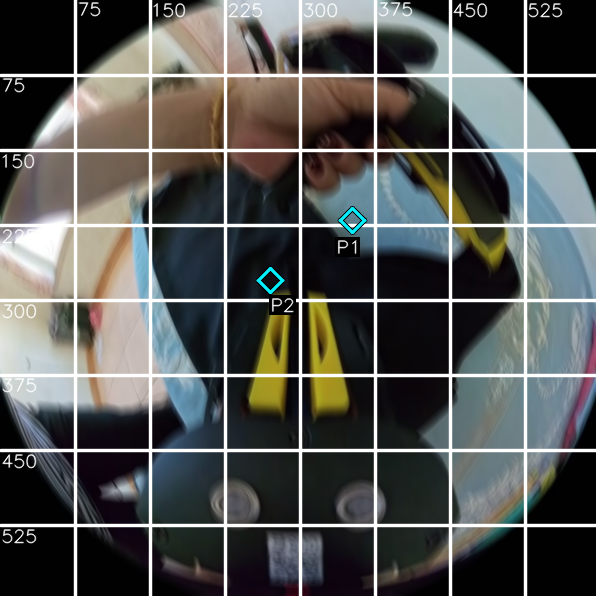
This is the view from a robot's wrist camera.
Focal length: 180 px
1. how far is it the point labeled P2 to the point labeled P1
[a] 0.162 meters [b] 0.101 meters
[b]
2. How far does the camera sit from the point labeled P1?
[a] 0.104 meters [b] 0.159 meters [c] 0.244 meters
[b]
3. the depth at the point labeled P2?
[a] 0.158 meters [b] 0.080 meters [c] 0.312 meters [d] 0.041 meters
[a]
